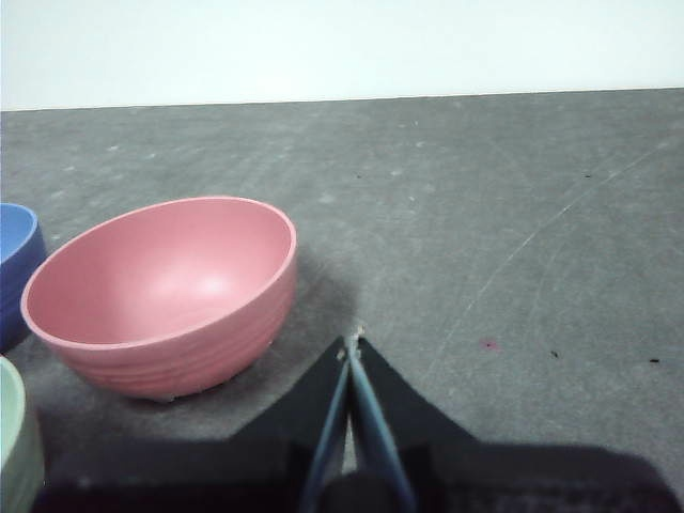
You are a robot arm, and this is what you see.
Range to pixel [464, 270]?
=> It's roughly 14.2 in from the lens.
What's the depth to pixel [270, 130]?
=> I'd say 26.5 in.
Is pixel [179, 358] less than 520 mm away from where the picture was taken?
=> Yes
